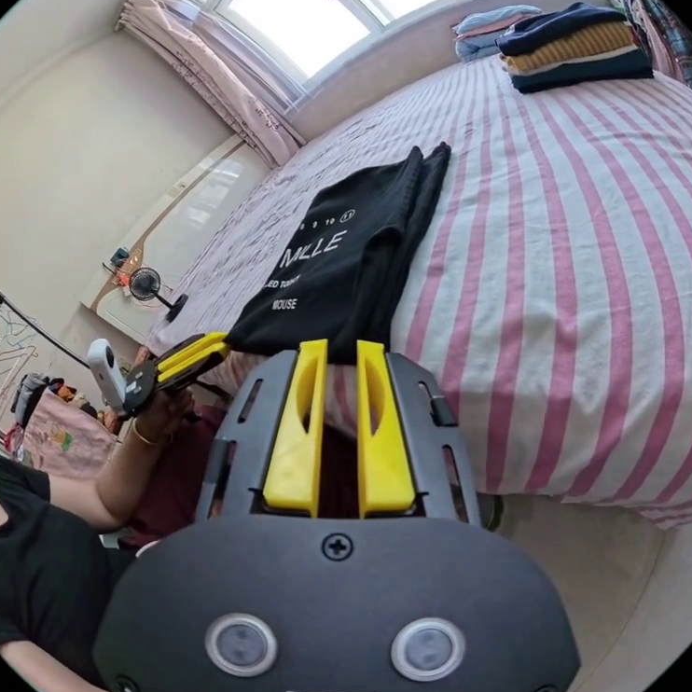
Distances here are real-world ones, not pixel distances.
distance from pixel [199, 307] to pixel [329, 126] is roughly 9.2 feet
As the crow flies, pixel [213, 212] to pixel [235, 214] is 1.1 feet.
Of pixel [371, 227] and pixel [329, 126], the lower depth value goes to pixel [371, 227].
The camera's distance to pixel [500, 312] comes out to 0.8 feet.
